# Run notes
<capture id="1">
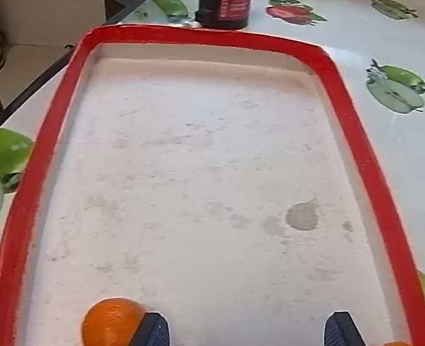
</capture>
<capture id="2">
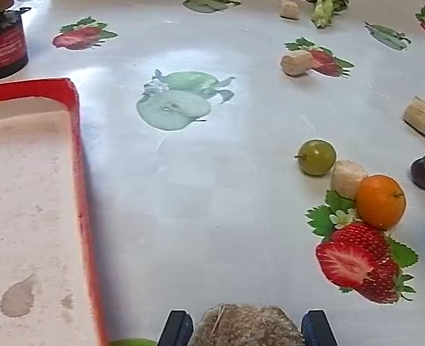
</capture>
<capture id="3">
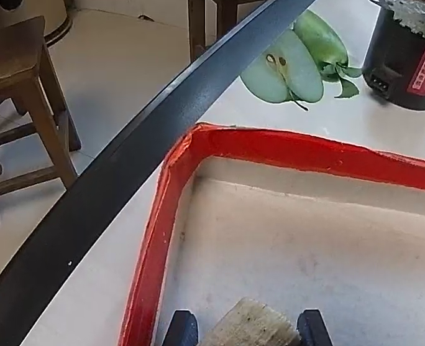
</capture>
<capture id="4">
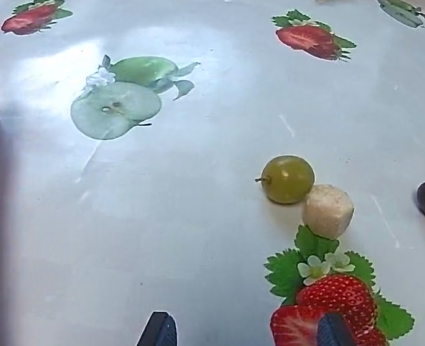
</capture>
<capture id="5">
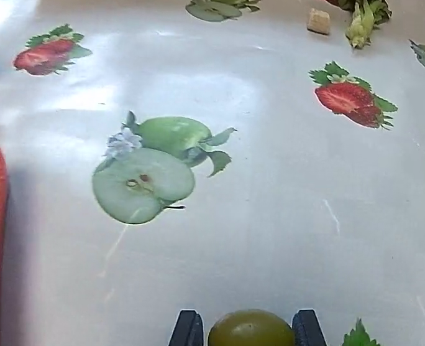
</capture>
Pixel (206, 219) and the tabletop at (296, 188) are 0.061 m apart.
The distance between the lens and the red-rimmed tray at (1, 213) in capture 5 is 0.176 m.
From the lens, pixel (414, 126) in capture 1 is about 0.304 m away.
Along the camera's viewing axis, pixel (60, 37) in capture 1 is 1.820 m out.
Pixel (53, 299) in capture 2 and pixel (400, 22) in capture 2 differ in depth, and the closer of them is pixel (53, 299) in capture 2.
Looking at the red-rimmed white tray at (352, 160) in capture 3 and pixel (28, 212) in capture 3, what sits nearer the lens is the red-rimmed white tray at (352, 160) in capture 3.
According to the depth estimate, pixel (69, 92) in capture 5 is 0.278 m from the camera.
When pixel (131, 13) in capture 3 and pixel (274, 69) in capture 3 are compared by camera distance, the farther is pixel (131, 13) in capture 3.
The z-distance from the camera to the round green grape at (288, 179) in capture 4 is 0.192 m.
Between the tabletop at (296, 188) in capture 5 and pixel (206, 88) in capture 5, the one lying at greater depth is pixel (206, 88) in capture 5.
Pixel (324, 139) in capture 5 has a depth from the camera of 0.265 m.
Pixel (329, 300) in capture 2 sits 0.201 m from the camera.
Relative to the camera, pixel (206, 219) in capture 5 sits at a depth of 0.209 m.
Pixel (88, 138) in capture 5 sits 0.245 m from the camera.
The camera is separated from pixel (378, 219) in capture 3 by 0.153 m.
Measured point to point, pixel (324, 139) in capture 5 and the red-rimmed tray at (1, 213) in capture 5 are 0.213 m apart.
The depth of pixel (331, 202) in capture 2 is 0.255 m.
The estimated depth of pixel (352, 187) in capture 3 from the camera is 0.151 m.
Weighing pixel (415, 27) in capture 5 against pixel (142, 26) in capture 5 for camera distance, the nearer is pixel (142, 26) in capture 5.
